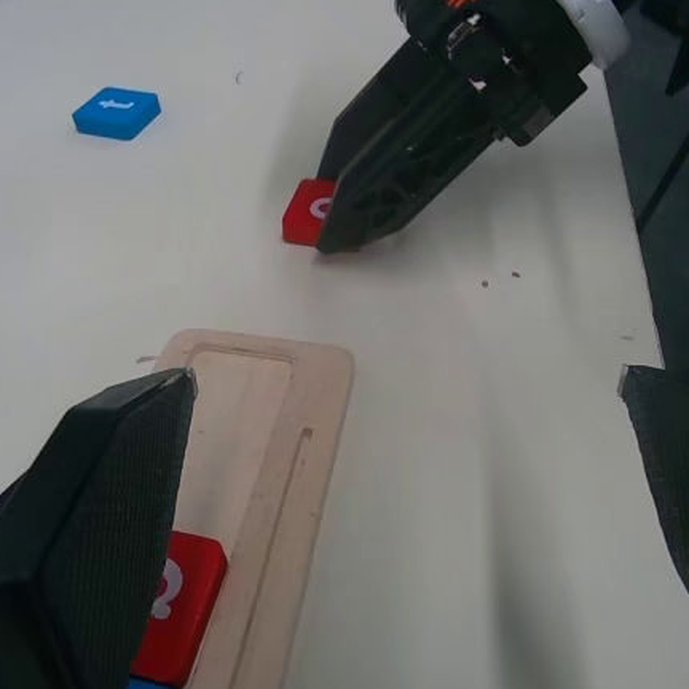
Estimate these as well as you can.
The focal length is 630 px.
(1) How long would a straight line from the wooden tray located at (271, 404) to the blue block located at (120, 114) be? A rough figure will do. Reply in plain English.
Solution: The distance is about 19cm.
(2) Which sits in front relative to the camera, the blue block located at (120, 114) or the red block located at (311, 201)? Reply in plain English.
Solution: Going with the red block.
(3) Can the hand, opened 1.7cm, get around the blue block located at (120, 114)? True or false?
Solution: False.
